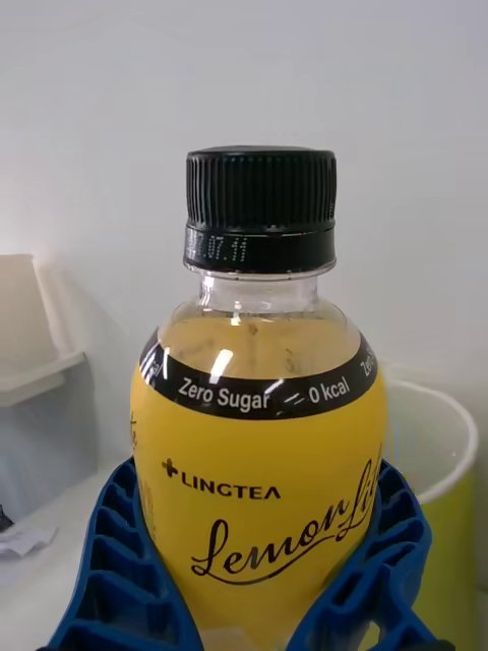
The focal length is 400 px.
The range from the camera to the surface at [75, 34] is 51cm.
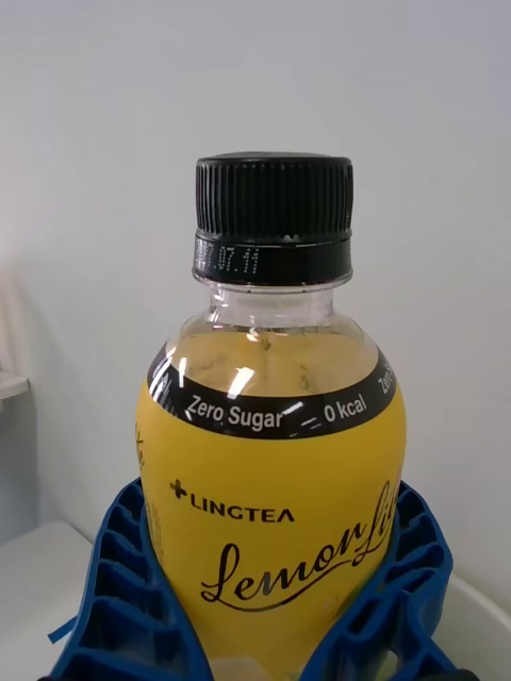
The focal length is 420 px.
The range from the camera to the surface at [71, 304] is 47cm.
